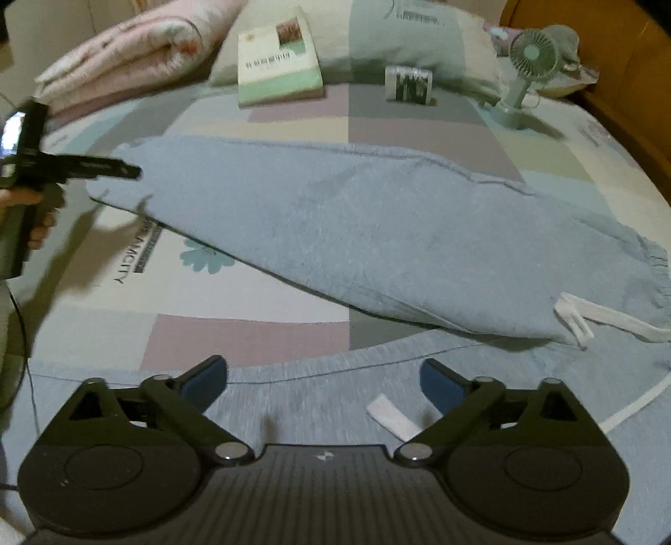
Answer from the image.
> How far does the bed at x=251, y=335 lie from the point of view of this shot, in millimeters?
about 242 millimeters
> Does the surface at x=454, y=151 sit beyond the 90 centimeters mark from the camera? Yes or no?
no
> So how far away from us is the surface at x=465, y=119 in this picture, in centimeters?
about 44.4 centimeters
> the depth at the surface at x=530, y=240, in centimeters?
about 27.7 centimeters
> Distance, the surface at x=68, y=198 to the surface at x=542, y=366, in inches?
about 27.5 inches
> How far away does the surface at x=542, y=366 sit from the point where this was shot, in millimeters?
about 193 millimeters
